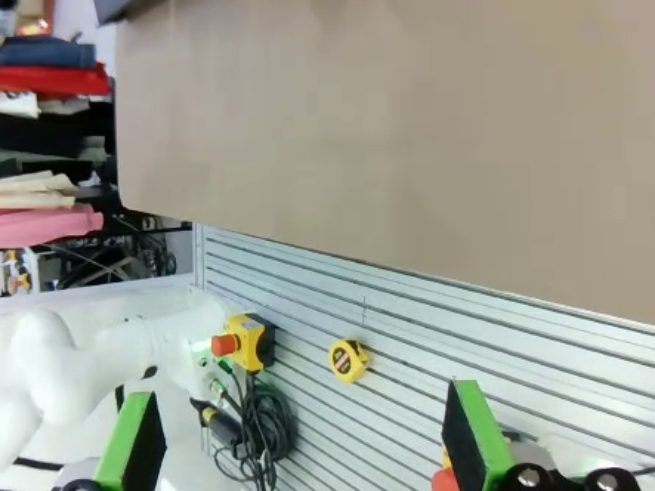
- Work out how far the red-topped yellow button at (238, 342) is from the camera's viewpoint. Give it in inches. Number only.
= 35.4
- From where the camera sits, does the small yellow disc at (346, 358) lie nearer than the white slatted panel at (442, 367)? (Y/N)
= N
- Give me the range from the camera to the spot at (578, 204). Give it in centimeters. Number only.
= 35.9
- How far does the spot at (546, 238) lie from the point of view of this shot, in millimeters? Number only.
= 384
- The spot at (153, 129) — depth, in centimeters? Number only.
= 90.3
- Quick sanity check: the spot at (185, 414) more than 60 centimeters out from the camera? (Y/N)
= Y
